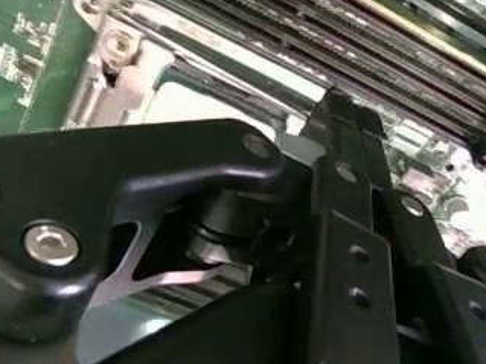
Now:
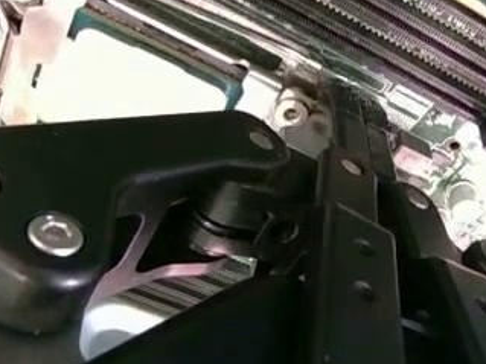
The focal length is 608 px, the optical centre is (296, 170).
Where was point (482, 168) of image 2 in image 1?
[472, 184]
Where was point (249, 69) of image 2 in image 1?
[290, 109]
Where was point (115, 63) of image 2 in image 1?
[187, 107]
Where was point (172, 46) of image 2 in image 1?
[231, 94]
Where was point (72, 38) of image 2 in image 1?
[155, 90]
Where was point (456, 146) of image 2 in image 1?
[451, 168]
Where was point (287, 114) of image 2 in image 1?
hidden
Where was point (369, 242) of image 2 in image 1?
on the gripper
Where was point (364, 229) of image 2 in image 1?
on the gripper
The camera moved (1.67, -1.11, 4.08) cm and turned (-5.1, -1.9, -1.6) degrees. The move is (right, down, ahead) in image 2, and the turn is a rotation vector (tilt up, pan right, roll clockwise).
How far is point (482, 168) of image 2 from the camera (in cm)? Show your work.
Same point in image 1: (472, 184)
Lens distortion: small
Without the rotation = (472, 184) rotated by (5.1, 1.9, 1.6) degrees = (495, 135)
Disparity in y = 135 - 168 = -33 px
Pixels from centre = 135 - 170 = -35 px
Depth = (focal length * move down - pixels from centre * move ahead) / disparity = (608 * (-1.11) - (-35) * 4.08) / (-33) = (-674.88 - (-142.8)) / (-33) = -532.08 / (-33) = 16.1 cm
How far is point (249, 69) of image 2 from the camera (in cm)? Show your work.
Same point in image 1: (290, 109)
Lens distortion: small
Without the rotation = (290, 109) rotated by (5.1, 1.9, 1.6) degrees = (313, 54)
Disparity in x = 313 - 249 = 64 px
Pixels from centre = 313 - 296 = 17 px
Depth = (focal length * move right - pixels from centre * move ahead) / disparity = (608 * 1.67 - 17 * 4.08) / 64 = (1015.36 - 69.36) / 64 = 946 / 64 = 14.8 cm
